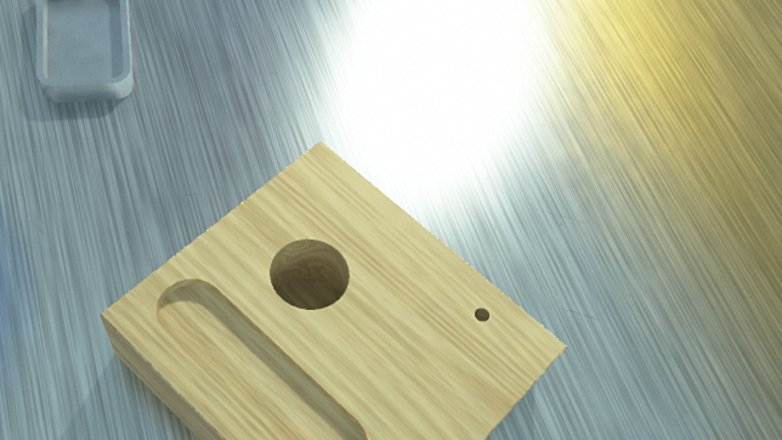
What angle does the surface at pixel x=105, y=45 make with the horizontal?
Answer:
approximately 0 deg
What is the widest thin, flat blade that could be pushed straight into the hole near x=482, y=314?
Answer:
approximately 6 mm
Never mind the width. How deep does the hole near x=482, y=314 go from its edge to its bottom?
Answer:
approximately 6 mm
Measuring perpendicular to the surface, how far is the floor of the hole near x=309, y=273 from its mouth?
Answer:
approximately 33 mm
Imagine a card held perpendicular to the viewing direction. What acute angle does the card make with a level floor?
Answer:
approximately 33 deg
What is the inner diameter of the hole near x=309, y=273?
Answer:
approximately 30 mm
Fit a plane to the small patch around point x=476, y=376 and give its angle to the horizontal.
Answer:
approximately 0 deg
